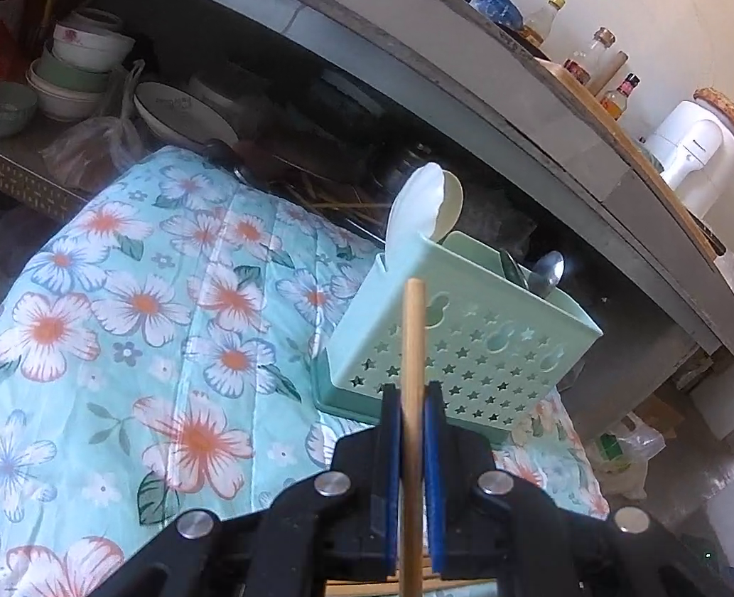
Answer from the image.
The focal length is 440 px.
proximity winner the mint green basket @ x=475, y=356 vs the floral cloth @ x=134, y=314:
floral cloth
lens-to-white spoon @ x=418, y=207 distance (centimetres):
25.9
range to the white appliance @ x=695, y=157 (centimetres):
68.9
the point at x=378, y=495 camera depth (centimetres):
7.8
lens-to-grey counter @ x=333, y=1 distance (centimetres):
30.2
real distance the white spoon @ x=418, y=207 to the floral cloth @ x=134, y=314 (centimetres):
18.9
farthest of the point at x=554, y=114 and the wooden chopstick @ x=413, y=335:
point at x=554, y=114
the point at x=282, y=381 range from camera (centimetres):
28.8
